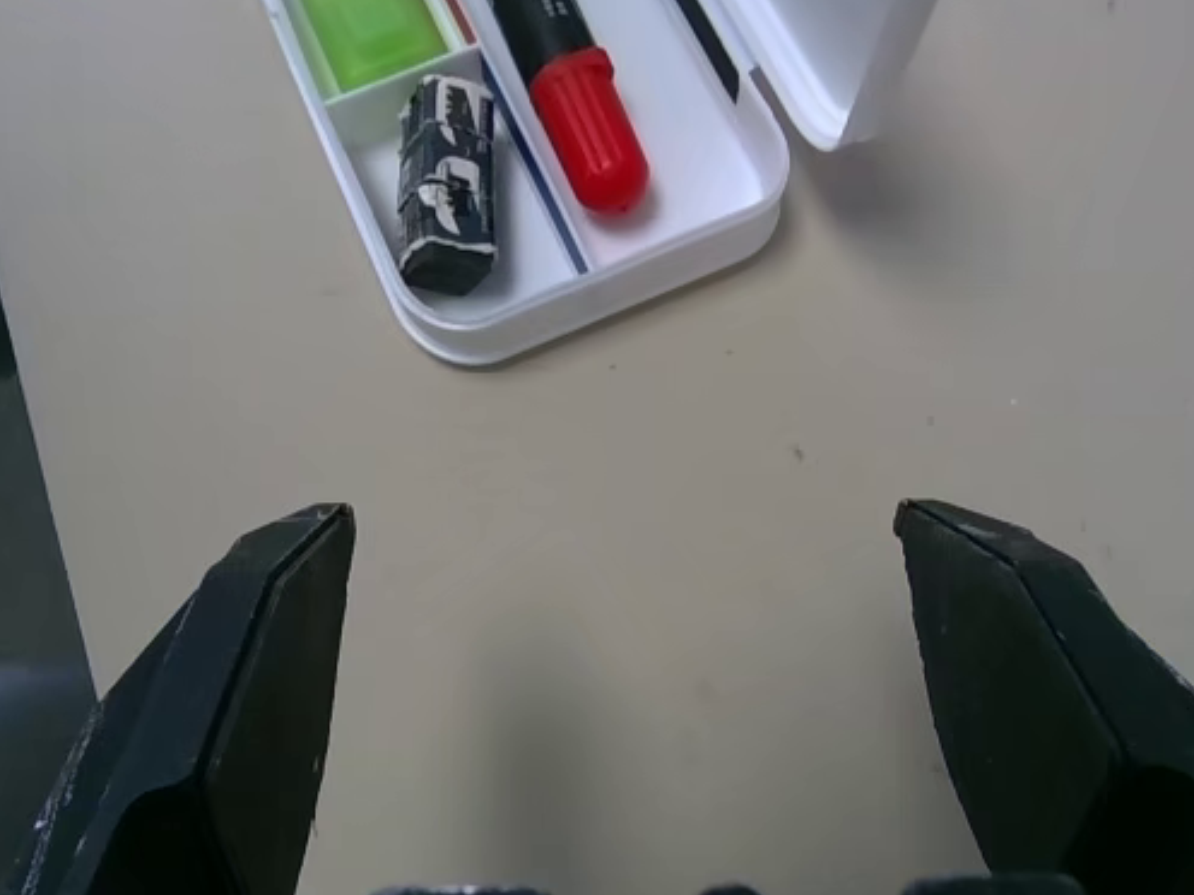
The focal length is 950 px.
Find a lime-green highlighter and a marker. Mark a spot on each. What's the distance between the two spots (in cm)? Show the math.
Lime-green highlighter: at (362, 1), depth ~ 20.7 cm
Marker: at (559, 61), depth ~ 19.8 cm
Difference across the image ~ 4.7 cm
Depth difference = 20.7 - 19.8 = 0.9 cm
Total distance = sqrt(difference across the image**2 + depth difference**2) = sqrt(4.7**2 + 0.9**2) = 4.8 cm
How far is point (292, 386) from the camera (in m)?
0.197
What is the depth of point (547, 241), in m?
0.198
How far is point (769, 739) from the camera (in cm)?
17.2
